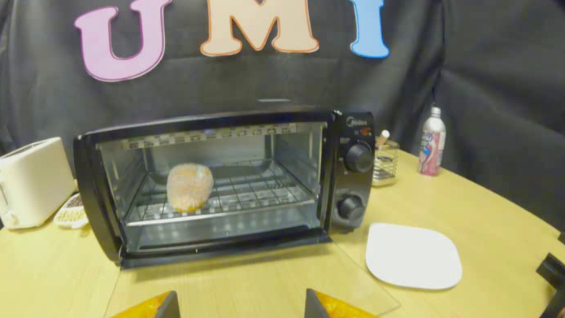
Input: Pushing the bottle seen at (432, 141) from its left side in the image, would it travel toward the middle or the edge of the photo?
Output: the edge
Input: Suppose the camera were aimed squarely at the white toaster. Which way, left or right, should it pan to center the bottle seen at (432, 141)?
Output: right
Input: Counting pixel columns from the left edge, does the white toaster come before the middle column?
Output: yes
Input: If a pan meant to centre the empty white plate seen at (414, 256) went the right way but far too far, which edge of the view would the empty white plate seen at (414, 256) drift toward, left or right?
Output: left
